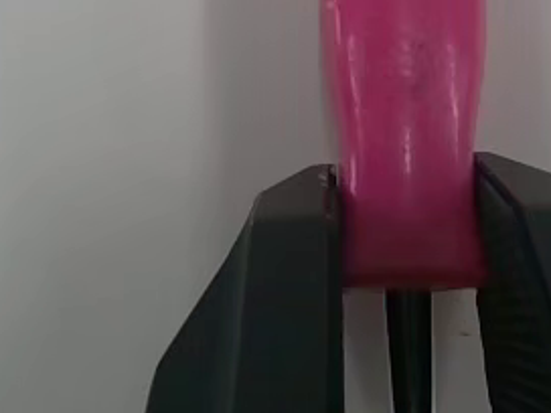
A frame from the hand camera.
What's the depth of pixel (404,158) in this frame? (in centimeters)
8.8
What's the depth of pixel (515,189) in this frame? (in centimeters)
8.1
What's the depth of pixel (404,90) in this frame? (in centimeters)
8.9
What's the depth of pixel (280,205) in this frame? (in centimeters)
8.3
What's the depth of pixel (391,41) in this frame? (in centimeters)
9.0
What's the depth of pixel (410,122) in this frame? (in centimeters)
8.9
